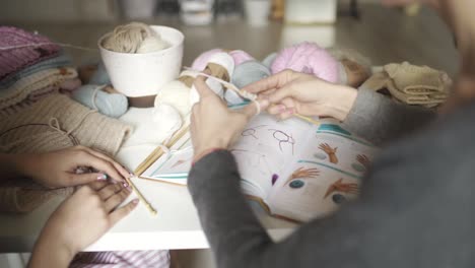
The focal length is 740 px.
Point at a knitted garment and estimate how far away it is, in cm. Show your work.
Location: (412, 84)
Endpoints: (367, 79), (450, 88)
Size in pixels = √((450 − 367)² + (88 − 79)²) = 83 px
Physical size ≈ 16.0 cm
Distance = focal length × physical size / size in pixels = 740 × 16.0 / 83 = 142.7 cm
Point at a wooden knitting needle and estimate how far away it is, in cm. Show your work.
Location: (251, 95)
Endpoints: (186, 67), (319, 124)
Size in pixels = √((319 − 186)² + (124 − 67)²) = 145 px
Physical size ≈ 25.2 cm
Distance = focal length × physical size / size in pixels = 740 × 25.2 / 145 = 128.6 cm
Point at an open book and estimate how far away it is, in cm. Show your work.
Location: (286, 165)
Endpoints: (152, 163), (367, 165)
Size in pixels = √((367 − 152)² + (165 − 163)²) = 215 px
Physical size ≈ 35.5 cm
Distance = focal length × physical size / size in pixels = 740 × 35.5 / 215 = 122.2 cm
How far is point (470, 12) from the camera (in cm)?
95.5
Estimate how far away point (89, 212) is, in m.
1.123
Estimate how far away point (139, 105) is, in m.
1.436
